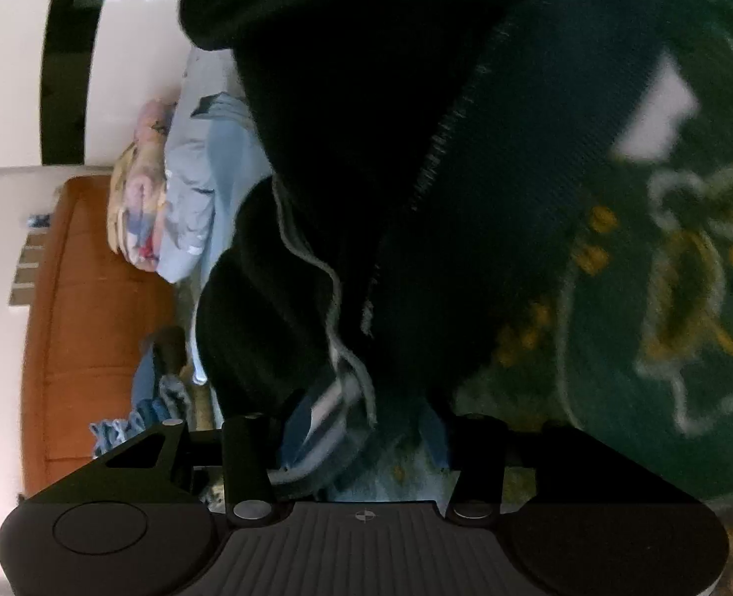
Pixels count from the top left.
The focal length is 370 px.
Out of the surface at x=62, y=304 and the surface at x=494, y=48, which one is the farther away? The surface at x=62, y=304 is the more distant one.
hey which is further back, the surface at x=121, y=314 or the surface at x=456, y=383 The surface at x=121, y=314, by depth.
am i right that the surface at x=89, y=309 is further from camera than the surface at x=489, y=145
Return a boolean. true
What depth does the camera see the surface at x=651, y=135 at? Its depth is about 0.070 m.
